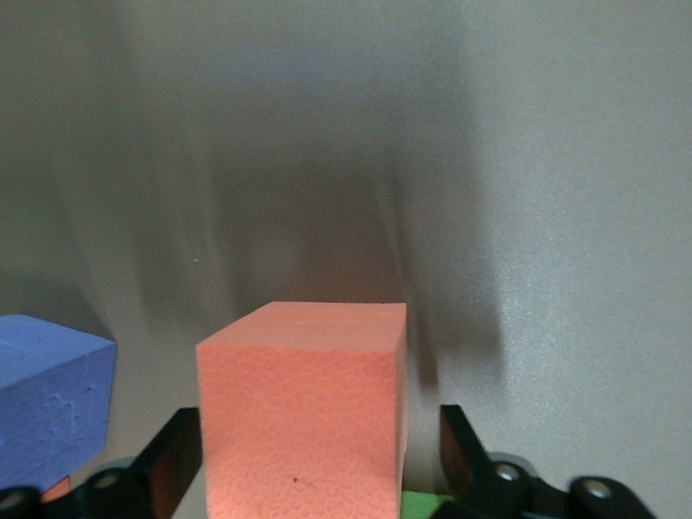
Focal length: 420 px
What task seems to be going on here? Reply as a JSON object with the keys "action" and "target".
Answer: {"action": "grasping", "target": "orange block"}
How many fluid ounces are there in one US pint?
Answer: 16 fluid ounces
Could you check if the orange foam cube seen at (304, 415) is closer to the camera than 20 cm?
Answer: Yes.
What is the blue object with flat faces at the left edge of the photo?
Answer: A blue block, apparently foam
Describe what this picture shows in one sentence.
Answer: A large orange block sits between two black gripper fingers on a shiny grey surface, with a blue block at the left and bits of green and orange partly hidden near the bottom.
